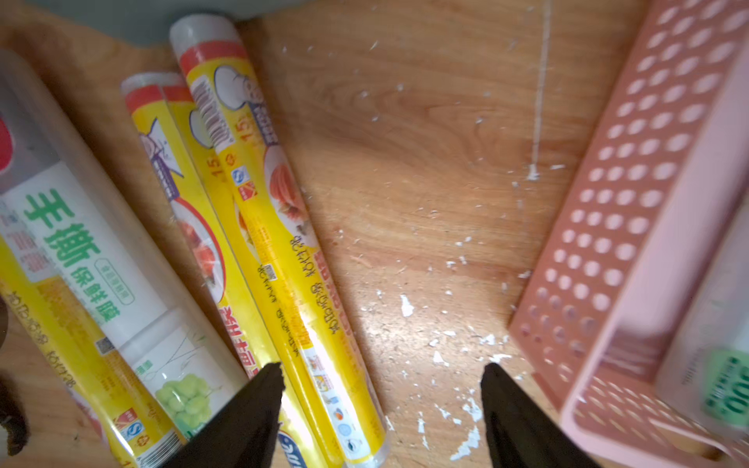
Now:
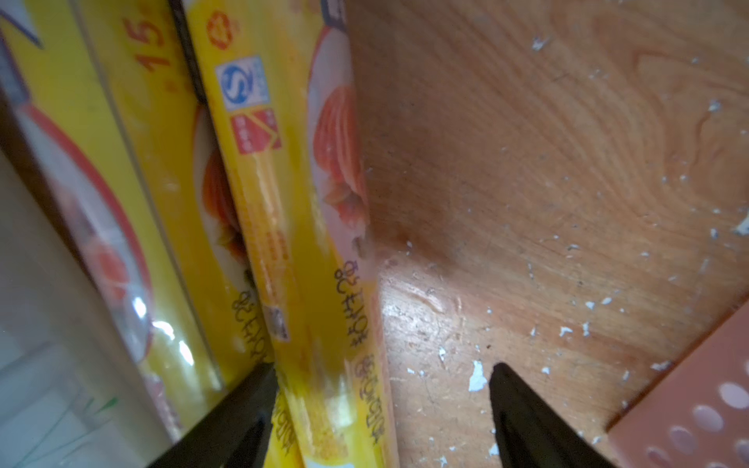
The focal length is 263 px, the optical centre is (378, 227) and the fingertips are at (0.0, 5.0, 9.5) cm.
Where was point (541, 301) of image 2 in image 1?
[428, 248]
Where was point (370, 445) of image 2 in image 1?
[329, 334]
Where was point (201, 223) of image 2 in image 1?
[240, 233]
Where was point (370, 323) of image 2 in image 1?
[315, 266]
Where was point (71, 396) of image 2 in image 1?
[186, 331]
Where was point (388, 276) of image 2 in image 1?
[334, 252]
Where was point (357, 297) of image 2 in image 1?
[305, 253]
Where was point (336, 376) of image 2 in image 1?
[301, 293]
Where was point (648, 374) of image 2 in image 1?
[519, 282]
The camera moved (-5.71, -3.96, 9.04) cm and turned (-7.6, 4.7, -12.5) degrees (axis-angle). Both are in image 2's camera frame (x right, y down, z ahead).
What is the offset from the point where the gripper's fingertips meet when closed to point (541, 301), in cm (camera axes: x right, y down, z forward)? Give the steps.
Same point in image 1: (428, 248)
Lens distortion: small
Without the rotation = (428, 248) rotated by (7.6, -4.7, 12.5) degrees = (404, 221)
Shift in x = 404 - 541 = -137 px
Pixels from centre = 404 - 378 = 26 px
Depth = (focal length * move right - pixels from centre * move ahead) / shift = (263 * (-5.71) - 26 * 9.04) / (-137) = (-1501.73 - 235.04) / (-137) = -1736.77 / (-137) = 12.7 cm
Right of the camera ~ 7.9 cm
Down from the camera ~ 3.4 cm
Offset = (right, down, depth) - fingertips = (7.9, 3.4, 12.7) - (0.0, 5.0, 9.5) = (7.9, -1.6, 3.2) cm
Between the fingers? no
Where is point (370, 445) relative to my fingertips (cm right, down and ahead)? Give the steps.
Same point in image 1: (329, 334)
Lens distortion: small
Without the rotation = (329, 334) rotated by (7.6, -4.7, 12.5) degrees = (291, 282)
Shift in y = 282 - 445 = -163 px
Pixels from centre = 282 - 227 = 55 px
Depth = (focal length * move down - pixels from centre * move ahead) / shift = (263 * (-3.96) - 55 * 9.04) / (-163) = (-1041.48 - 497.2) / (-163) = -1538.68 / (-163) = 9.4 cm
Right of the camera ~ -0.3 cm
Down from the camera ~ 7.4 cm
Offset = (right, down, depth) - fingertips = (-0.3, 7.4, 9.4) - (0.0, 5.0, 9.5) = (-0.3, 2.4, -0.1) cm
Between the fingers? no
